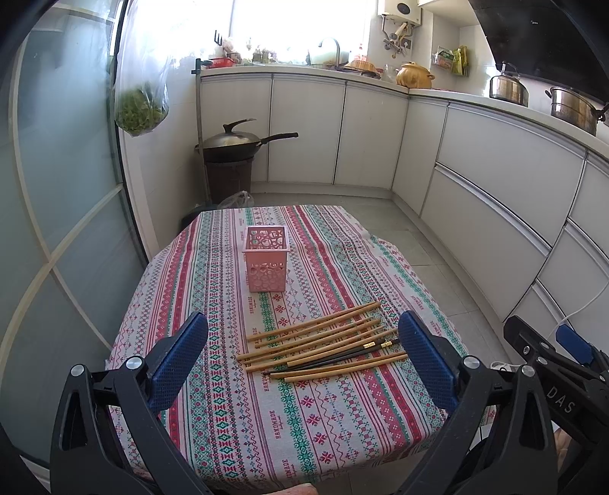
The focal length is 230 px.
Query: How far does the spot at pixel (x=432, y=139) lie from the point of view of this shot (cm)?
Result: Estimated at 96.5 cm.
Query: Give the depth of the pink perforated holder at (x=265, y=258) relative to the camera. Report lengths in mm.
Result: 380 mm or so.
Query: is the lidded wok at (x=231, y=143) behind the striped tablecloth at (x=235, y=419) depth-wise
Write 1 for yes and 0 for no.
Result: 1
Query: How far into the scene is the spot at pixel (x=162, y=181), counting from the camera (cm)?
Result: Looks like 76.3 cm.
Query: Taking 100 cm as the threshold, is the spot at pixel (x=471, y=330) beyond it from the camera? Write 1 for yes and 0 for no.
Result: 0
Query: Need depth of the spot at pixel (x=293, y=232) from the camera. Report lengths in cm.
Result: The camera is 58.6 cm from the spot at pixel (x=293, y=232).
